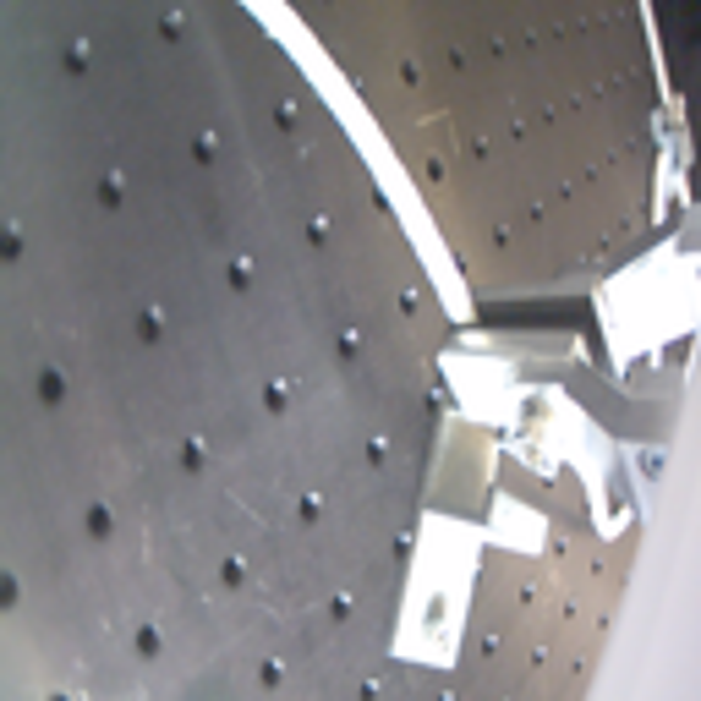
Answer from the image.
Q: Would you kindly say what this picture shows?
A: It shows a dark grey metal surface dotted with rows of small holes, with shiny metal brackets on the right and a bright white curved strip near the top.
Q: Is it more than 2 inches from the camera to pixel x=276, y=616?
A: Yes
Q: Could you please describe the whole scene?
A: A dark grey perforated metal surface fills most of the view, with a brownish area of smaller-looking holes at the upper right. A bright curved strip runs down from the top towards a cluster of shiny, angular metal parts on the right. A pale, blurry shape fills the lower right corner.
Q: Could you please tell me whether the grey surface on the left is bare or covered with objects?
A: The grey surface on the left is bare, apart from its regular pattern of holes.
Q: For this image, determine the depth of the fixture seen at x=451, y=577. I need it in inches. Reply in plain English.
A: The depth is 7.1 inches.
